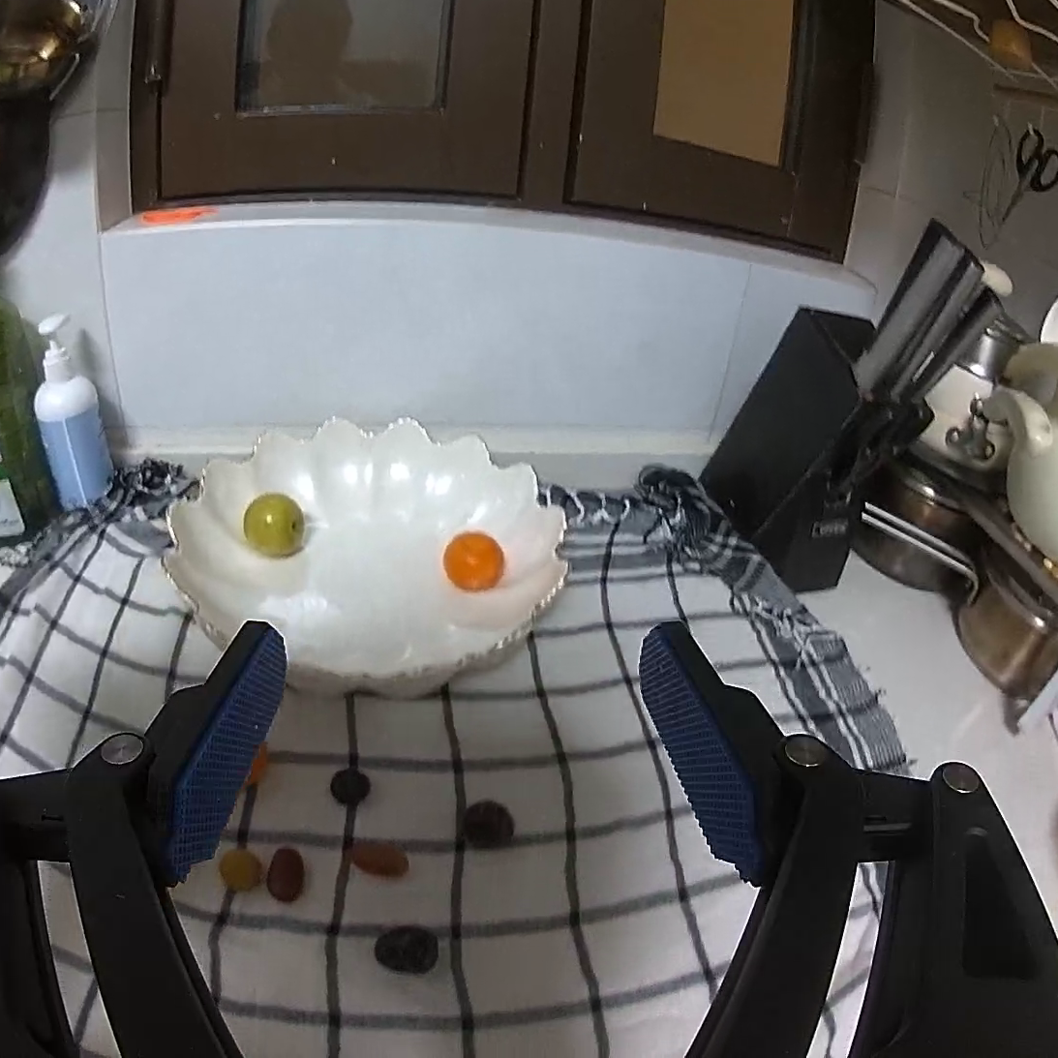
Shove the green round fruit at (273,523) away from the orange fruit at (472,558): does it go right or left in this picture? Left
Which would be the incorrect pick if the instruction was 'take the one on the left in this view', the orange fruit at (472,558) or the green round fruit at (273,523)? The orange fruit
